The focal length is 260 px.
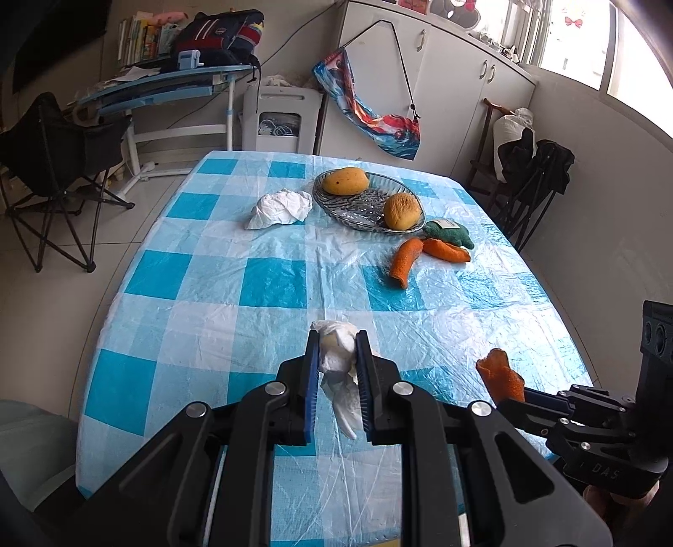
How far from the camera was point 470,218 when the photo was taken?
37.2 cm

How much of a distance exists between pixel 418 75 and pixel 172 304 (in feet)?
4.37

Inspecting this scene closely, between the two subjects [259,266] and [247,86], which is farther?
[247,86]

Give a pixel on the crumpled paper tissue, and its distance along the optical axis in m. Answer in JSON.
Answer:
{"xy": [337, 358], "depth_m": 0.116}

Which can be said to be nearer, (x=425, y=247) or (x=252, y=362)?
(x=252, y=362)

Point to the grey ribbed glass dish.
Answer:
(362, 205)

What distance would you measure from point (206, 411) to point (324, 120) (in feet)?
4.13

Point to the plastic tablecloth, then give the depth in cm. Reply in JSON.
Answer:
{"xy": [236, 277], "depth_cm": 21.2}

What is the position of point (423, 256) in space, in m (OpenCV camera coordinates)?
(0.100, -0.018, 0.280)

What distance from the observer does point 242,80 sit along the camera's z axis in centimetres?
91.2

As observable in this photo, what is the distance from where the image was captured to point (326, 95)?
1.00 m

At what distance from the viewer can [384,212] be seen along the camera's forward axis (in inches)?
11.91

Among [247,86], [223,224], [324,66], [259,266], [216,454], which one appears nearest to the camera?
[216,454]

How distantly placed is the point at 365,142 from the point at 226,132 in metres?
0.69

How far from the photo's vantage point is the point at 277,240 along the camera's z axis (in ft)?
0.84

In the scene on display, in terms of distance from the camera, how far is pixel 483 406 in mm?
64

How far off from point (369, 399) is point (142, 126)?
167.4 cm

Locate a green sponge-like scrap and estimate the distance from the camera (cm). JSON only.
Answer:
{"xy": [450, 233], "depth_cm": 28.2}

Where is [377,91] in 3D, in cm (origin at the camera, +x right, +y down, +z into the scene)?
(19.8, -84.3, 97.4)

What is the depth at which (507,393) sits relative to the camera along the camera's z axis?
12.6 cm

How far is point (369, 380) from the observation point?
0.09 meters
